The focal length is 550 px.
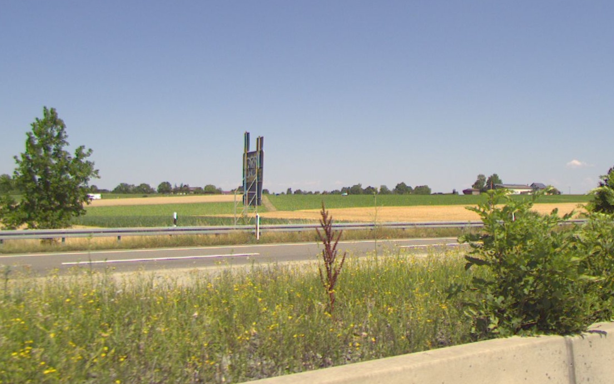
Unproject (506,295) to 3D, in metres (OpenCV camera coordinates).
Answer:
(1.03, 0.52, 2.83)

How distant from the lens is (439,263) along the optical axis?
169 inches

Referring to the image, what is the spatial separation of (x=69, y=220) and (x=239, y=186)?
798 cm

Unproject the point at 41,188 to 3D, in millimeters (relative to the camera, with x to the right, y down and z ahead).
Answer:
(-11024, -126, 22909)

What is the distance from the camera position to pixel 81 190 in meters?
25.0

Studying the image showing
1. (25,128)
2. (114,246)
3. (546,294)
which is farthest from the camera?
(25,128)

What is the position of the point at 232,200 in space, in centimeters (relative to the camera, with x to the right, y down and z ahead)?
(-369, 39, 2700)

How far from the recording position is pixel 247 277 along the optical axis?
4.27m

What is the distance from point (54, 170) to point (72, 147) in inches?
48.8

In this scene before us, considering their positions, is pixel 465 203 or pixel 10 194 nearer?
pixel 465 203

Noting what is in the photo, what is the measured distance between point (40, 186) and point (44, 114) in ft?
9.82

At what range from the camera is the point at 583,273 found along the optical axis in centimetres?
265

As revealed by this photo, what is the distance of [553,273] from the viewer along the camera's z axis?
10.2 feet

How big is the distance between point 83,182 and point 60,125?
2.51 m

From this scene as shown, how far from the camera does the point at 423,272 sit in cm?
474

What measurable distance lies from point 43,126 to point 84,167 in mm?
2251

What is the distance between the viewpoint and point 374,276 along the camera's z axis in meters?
4.71

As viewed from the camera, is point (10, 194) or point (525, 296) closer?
point (525, 296)

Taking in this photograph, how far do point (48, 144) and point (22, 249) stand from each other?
6.33 metres

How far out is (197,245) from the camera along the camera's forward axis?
19.4 m

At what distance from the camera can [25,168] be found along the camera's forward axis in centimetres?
2268

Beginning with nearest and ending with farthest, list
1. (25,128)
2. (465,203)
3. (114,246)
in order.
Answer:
(465,203)
(114,246)
(25,128)

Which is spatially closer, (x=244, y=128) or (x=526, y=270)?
(x=526, y=270)
